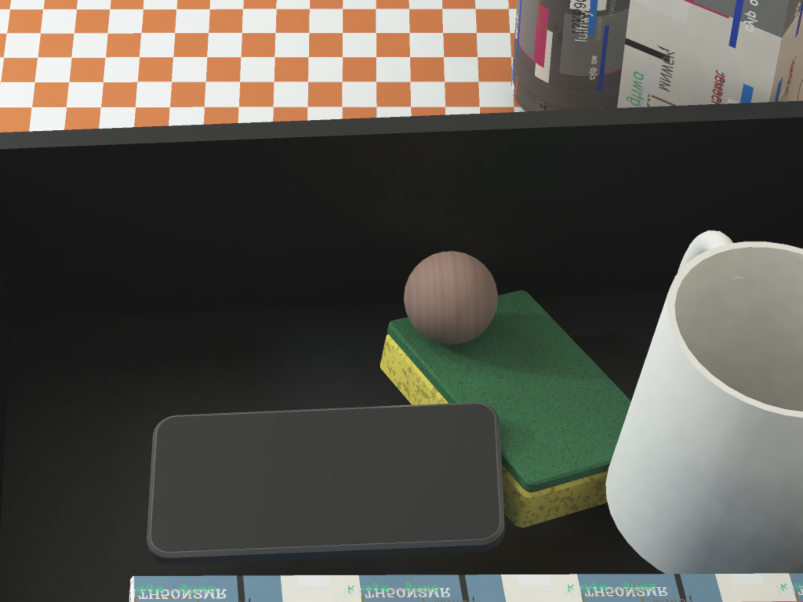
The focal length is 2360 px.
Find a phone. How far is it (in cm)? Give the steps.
Pixel: (325, 484)
Edges: (150, 491), (501, 475)
Apparent size = sqrt((501 - 150)**2 + (491 - 475)**2) = 351 px
Real size ~ 14.2 cm
Distance from the camera = focal length * real size / apparent size = 2360 * 14.2 / 351 = 95.5 cm
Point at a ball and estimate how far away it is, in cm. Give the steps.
Pixel: (450, 298)
Edges: (430, 256), (471, 339)
Apparent size = sqrt((471 - 430)**2 + (339 - 256)**2) = 93 px
Real size ~ 3.9 cm
Distance from the camera = focal length * real size / apparent size = 2360 * 3.9 / 93 = 99.0 cm
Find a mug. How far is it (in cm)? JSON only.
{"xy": [708, 439], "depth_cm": 87.6}
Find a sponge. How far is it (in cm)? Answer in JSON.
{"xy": [529, 400], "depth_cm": 99.0}
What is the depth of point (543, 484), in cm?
95.1
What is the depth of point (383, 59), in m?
1.186
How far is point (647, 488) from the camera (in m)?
0.915
